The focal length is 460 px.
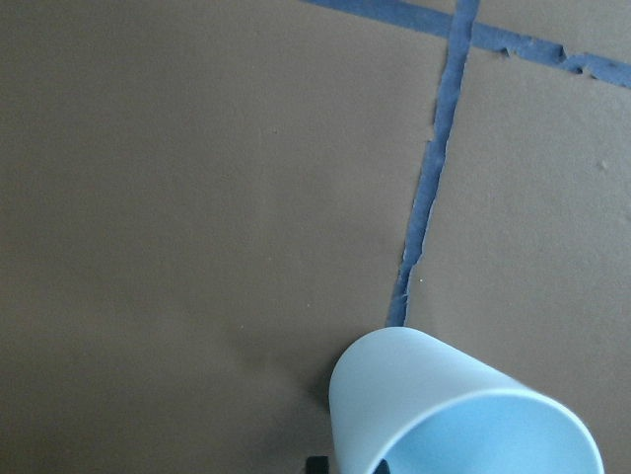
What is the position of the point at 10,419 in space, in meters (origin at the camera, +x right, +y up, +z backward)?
(-0.128, -0.075, -0.190)

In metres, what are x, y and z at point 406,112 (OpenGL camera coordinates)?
(0.039, 0.054, -0.195)

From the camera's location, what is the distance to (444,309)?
0.209m

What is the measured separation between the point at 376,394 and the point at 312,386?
6.1 cm

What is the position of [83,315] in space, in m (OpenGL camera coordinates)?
(-0.096, -0.031, -0.189)

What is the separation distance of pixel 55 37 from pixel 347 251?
0.466 feet

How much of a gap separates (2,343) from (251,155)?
0.127 meters

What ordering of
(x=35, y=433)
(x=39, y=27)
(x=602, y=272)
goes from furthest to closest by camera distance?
(x=602, y=272) → (x=35, y=433) → (x=39, y=27)

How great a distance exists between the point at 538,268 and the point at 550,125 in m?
0.065

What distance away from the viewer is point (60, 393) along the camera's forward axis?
0.629 ft

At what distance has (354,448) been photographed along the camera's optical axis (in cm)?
13.6

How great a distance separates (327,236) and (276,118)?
0.054 m

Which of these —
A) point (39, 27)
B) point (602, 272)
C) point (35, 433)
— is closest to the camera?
point (39, 27)

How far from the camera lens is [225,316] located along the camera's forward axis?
7.74 inches

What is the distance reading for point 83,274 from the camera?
0.186 m

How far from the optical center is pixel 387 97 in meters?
0.193

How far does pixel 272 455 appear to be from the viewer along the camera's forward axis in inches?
8.18

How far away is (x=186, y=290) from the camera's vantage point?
193mm

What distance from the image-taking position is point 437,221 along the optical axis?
0.204 metres

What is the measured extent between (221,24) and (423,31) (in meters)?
0.083

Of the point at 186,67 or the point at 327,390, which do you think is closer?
the point at 186,67

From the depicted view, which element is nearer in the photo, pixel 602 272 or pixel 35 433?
pixel 35 433
